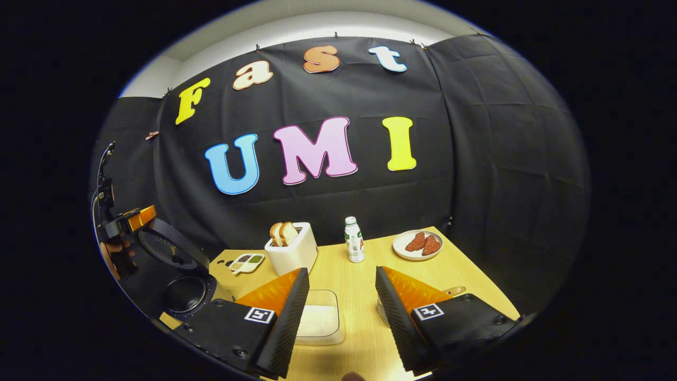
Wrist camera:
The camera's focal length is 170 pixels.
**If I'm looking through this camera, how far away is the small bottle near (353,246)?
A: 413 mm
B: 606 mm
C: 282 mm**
B

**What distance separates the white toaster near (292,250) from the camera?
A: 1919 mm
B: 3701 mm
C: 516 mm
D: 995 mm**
C

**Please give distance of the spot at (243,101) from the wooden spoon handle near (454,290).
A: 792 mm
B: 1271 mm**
B

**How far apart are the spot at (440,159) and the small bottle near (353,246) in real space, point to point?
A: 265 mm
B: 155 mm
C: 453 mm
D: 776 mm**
D

